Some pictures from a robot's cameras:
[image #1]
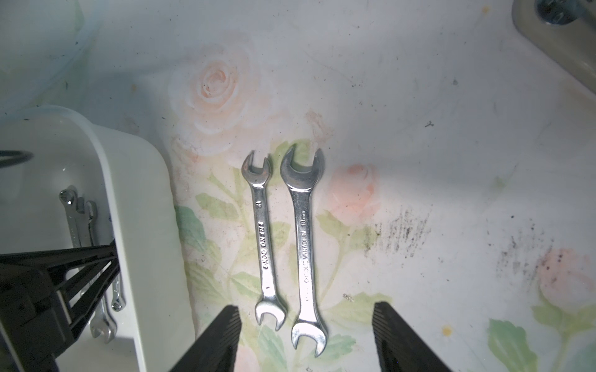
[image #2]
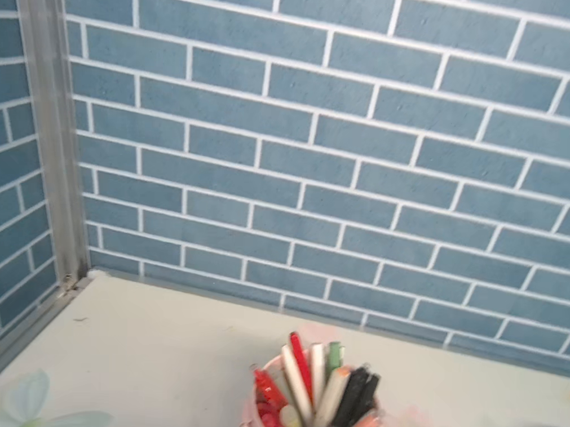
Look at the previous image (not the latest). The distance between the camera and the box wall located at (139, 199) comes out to 16.0 centimeters.
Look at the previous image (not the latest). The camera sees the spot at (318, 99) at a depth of 17.5 centimeters.
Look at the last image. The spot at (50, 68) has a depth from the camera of 45.0 centimeters.
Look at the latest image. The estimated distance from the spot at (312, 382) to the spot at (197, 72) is 34.1 centimeters.
